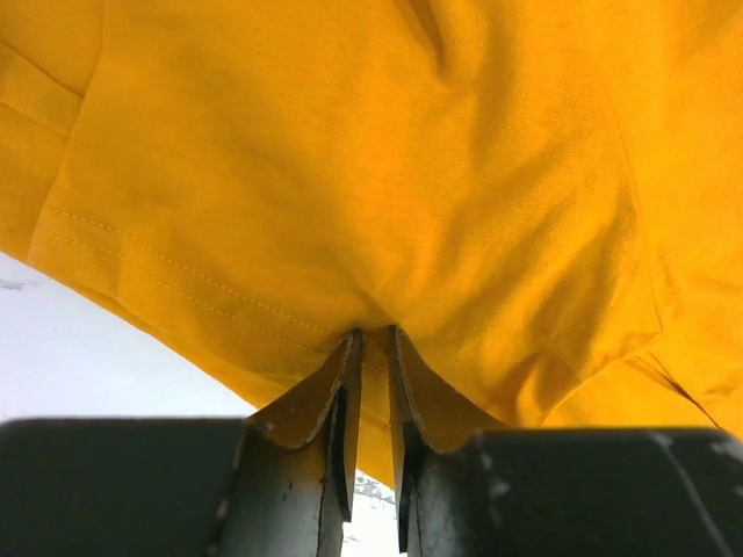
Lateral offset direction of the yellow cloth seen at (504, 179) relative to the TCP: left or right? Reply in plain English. Should be right.
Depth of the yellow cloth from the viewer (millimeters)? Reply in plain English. Its depth is about 122 mm.
